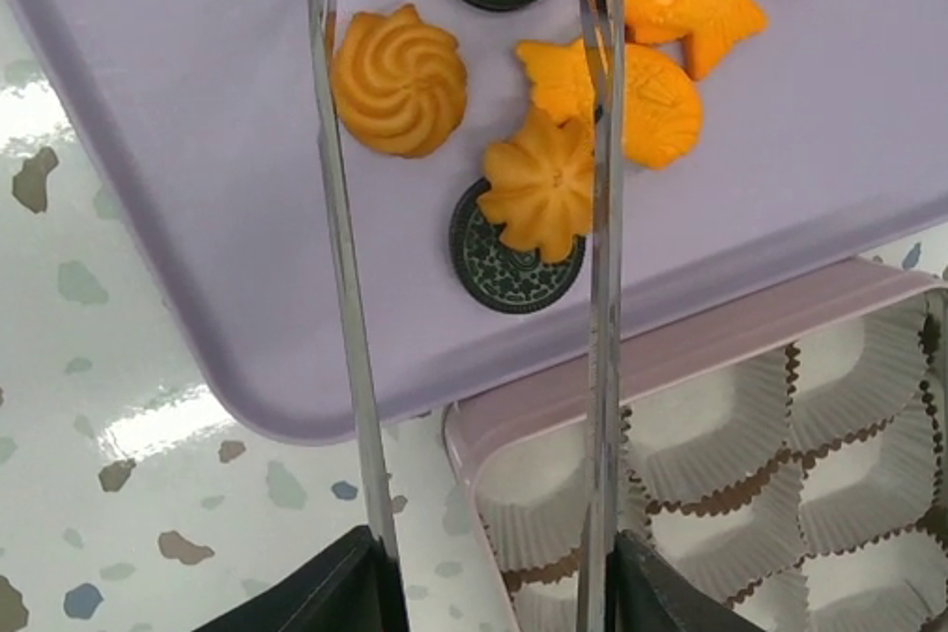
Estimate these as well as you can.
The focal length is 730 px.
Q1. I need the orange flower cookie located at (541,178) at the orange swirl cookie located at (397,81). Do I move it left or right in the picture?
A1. left

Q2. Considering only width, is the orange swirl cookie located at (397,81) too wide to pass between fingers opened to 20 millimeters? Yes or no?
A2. Yes.

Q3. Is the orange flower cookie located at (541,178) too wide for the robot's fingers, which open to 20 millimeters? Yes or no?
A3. Yes.

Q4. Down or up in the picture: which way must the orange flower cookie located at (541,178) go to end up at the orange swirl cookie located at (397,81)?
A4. up

